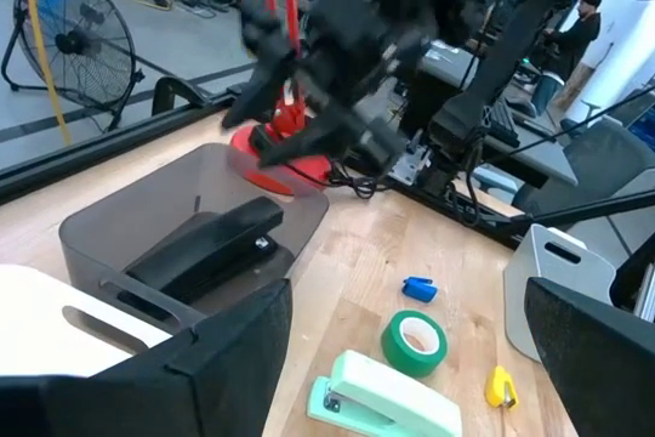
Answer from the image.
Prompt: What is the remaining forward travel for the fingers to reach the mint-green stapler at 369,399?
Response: About 127 mm, forward only.

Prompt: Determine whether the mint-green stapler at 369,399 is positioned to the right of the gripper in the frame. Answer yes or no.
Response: No.

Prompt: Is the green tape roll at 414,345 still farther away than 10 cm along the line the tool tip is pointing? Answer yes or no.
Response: Yes.

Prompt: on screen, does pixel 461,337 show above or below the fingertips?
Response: In the image, pixel 461,337 is below the fingertips.

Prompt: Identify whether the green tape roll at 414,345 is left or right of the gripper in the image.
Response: That's right.

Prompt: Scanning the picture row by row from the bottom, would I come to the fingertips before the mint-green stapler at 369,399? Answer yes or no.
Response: No.

